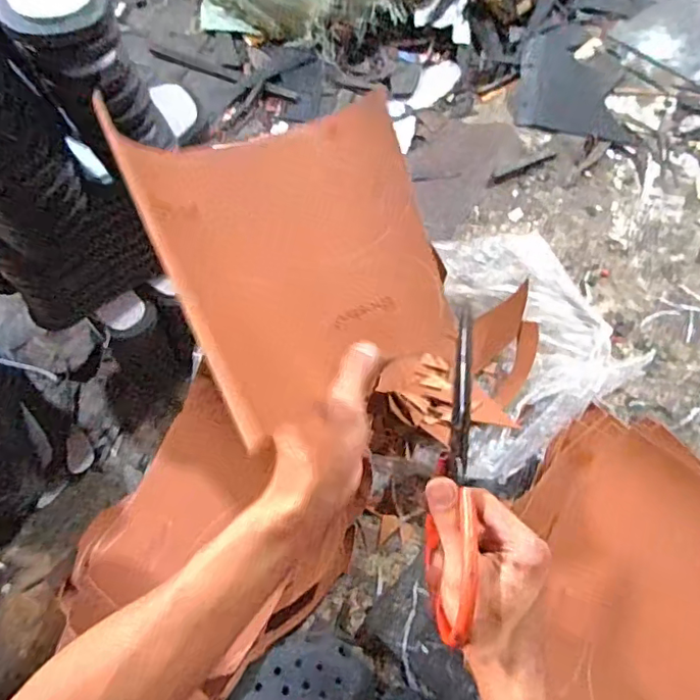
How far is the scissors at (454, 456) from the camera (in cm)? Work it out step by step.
Opposite edges: (461, 310), (459, 648)
True size parallel to the image plane ≈ 22.4 cm
Size in the image = √((461 - 459)² + (648 - 310)²) = 338 px
Focal length ≈ 570 px
Distance = focal length × true size / size in the image = 570 × 22.4 / 338 = 37.8 cm
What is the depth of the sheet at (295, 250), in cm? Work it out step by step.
Opposite edges: (96, 94), (251, 451)
True size parallel to the image plane ≈ 25.7 cm
Size in the image = √((251 - 96)² + (451 - 94)²) = 389 px
Distance = focal length × true size / size in the image = 570 × 25.7 / 389 = 37.7 cm
